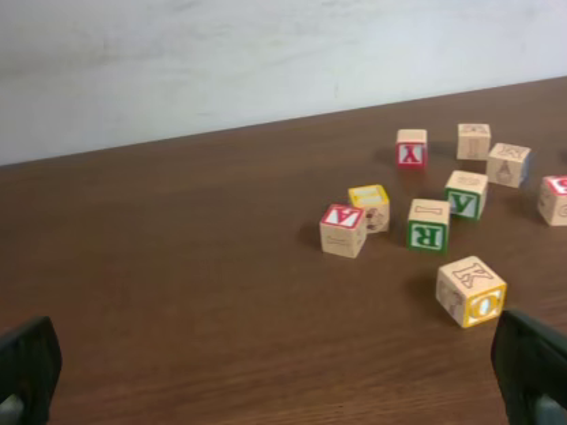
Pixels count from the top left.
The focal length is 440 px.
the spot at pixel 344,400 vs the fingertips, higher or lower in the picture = Lower.
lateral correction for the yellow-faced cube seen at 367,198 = Right.
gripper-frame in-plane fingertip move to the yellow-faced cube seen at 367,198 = Right 0.077 meters, then down 0.110 meters.
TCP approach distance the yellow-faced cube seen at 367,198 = 0.268 meters.
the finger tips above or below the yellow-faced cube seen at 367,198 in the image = Below.
